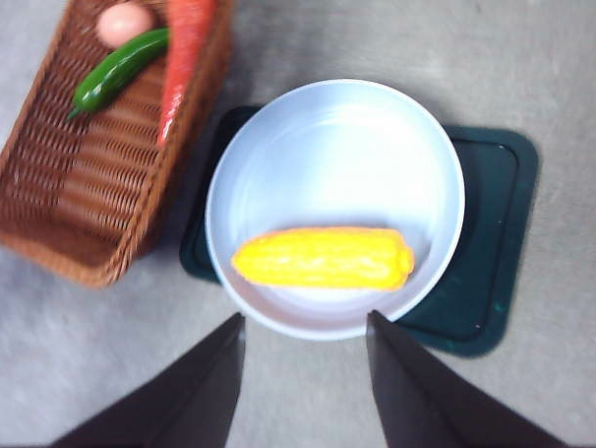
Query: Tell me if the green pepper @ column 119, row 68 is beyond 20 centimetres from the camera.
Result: Yes.
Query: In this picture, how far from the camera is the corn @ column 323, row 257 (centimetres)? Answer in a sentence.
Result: It's 29.9 centimetres away.
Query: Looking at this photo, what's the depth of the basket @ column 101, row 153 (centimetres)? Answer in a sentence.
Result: Its depth is about 44.9 centimetres.
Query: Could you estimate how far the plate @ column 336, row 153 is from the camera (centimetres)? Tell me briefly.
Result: Close to 36.2 centimetres.
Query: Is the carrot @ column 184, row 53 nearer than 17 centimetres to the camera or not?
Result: No.
